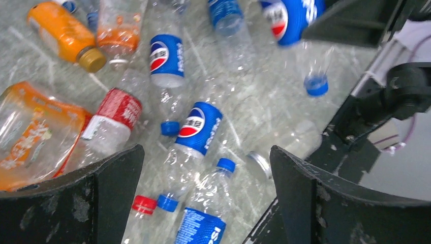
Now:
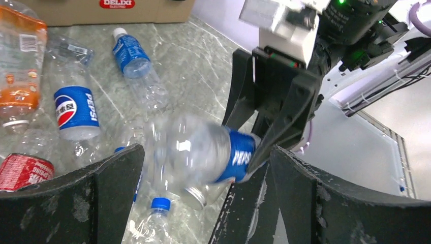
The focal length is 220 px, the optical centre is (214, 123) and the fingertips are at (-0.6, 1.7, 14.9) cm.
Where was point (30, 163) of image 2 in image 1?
[126, 99]
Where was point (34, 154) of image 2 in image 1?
[129, 92]
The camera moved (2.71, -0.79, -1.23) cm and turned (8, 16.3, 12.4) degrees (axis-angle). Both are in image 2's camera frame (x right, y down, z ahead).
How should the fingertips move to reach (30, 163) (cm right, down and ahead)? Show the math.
Match in image 1: (126, 99)
Lens distortion: small, but there's too little parallax to triangulate reliably
Depth ≈ 27.7 cm
Right of the camera ≈ -23.6 cm
Down from the camera ≈ 5.1 cm
Offset = (right, down, depth) - fingertips = (-23.6, 5.1, 27.7) - (-0.6, 1.7, 14.9) = (-23.0, 3.4, 12.8) cm
Would closing now pinch that exact spot? no
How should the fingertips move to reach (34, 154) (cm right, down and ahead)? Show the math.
Match in image 1: (129, 92)
Lens distortion: small, but there's too little parallax to triangulate reliably
Depth ≈ 28.5 cm
Right of the camera ≈ -23.7 cm
Down from the camera ≈ 4.1 cm
Offset = (right, down, depth) - fingertips = (-23.7, 4.1, 28.5) - (-0.6, 1.7, 14.9) = (-23.1, 2.4, 13.6) cm
Would closing now pinch that exact spot? no
